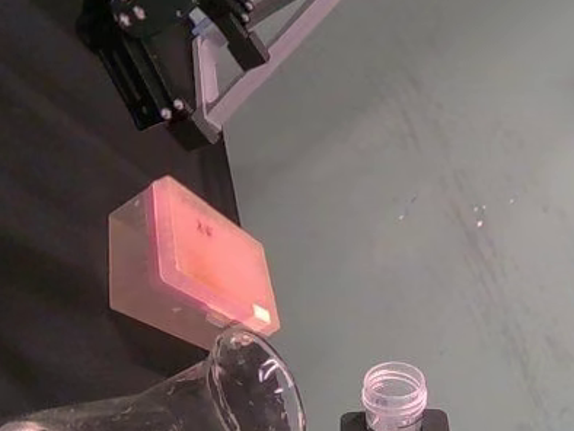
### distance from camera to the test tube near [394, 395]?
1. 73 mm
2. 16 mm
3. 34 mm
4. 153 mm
4

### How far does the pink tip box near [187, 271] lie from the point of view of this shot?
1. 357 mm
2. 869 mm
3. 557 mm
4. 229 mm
1

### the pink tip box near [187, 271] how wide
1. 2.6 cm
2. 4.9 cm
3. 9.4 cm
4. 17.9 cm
3

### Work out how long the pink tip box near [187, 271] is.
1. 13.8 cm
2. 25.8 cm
1

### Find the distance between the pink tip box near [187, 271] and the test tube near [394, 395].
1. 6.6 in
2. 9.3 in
2

